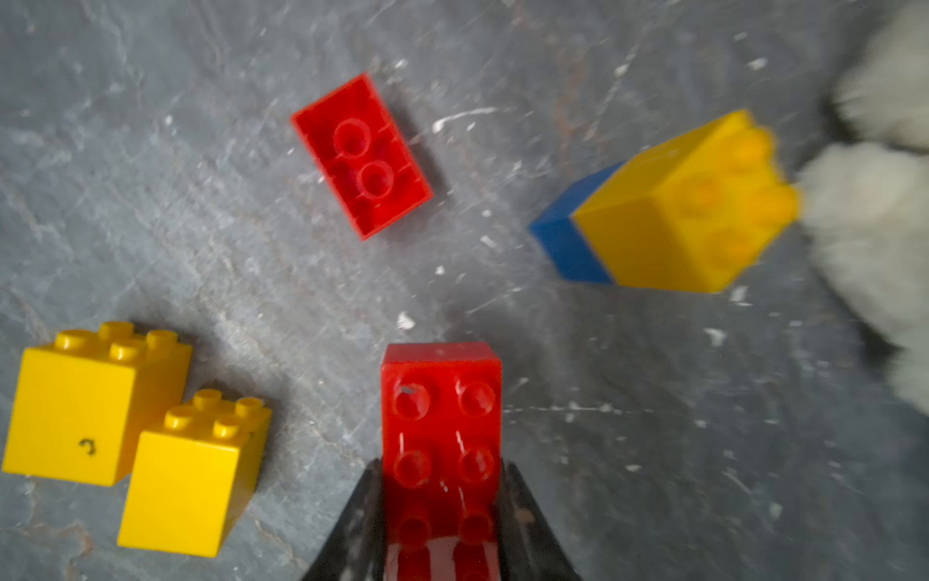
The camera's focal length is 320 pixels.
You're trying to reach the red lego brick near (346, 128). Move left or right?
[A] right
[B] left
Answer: [B]
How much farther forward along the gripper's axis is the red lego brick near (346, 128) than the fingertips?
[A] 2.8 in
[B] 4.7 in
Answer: [A]
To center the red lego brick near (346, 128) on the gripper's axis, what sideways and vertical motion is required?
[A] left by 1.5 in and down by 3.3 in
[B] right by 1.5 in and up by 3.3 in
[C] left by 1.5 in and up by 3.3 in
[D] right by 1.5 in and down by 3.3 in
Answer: [C]
